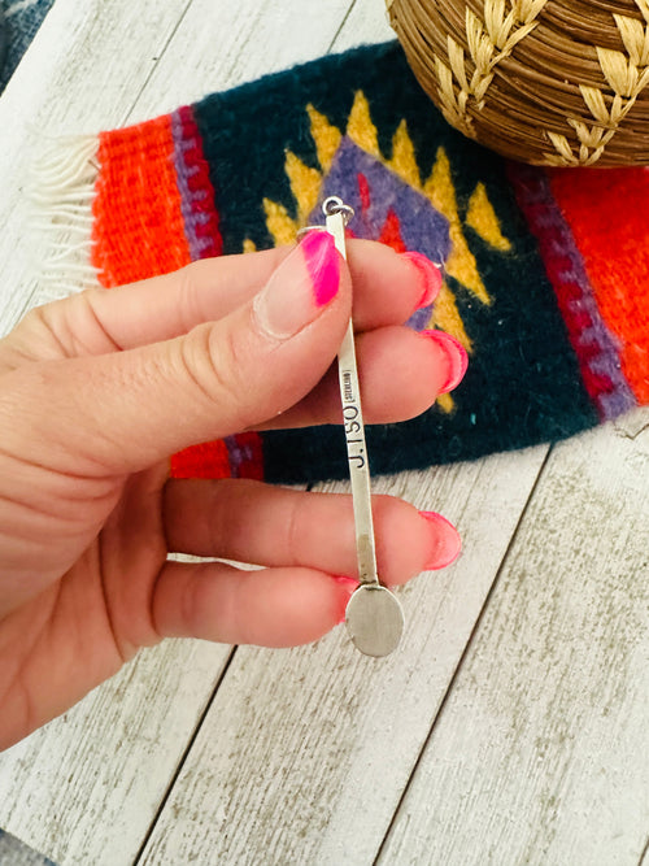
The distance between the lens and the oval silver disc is 19.2 cm.
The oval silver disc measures 1.0 cm across.
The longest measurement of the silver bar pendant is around 7.8 cm.
